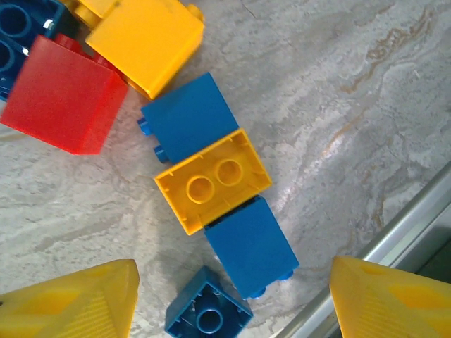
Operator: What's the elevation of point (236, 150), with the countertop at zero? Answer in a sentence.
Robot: Its height is 2.0 centimeters.
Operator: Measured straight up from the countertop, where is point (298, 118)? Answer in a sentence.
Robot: It's 0.0 centimeters up.
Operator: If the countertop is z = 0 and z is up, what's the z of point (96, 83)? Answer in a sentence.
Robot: It's 3.1 centimeters up.
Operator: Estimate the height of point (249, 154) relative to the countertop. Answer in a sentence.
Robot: It's 2.1 centimeters up.
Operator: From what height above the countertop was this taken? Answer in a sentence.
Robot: It's 15.2 centimeters up.
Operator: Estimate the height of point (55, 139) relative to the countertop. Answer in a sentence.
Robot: Its height is 3.1 centimeters.
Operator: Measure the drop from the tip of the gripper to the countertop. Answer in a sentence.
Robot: I'd estimate 6.3 centimeters.
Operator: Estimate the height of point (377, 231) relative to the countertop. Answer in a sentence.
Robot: It's 0.0 centimeters up.
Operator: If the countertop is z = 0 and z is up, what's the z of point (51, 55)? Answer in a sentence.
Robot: Its height is 3.1 centimeters.
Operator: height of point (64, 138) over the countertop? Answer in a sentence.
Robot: It's 3.1 centimeters up.
